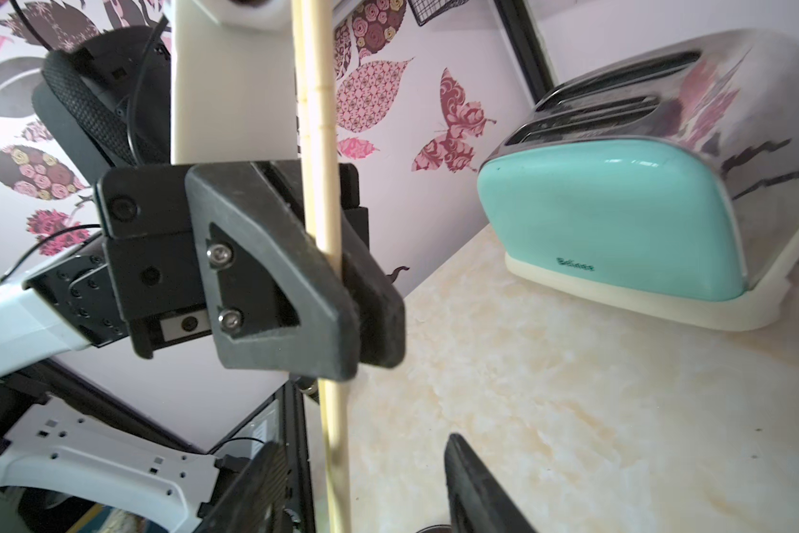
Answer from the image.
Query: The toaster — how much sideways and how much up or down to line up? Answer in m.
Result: Right 0.229 m, then up 0.027 m.
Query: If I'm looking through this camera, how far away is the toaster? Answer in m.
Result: About 0.253 m.
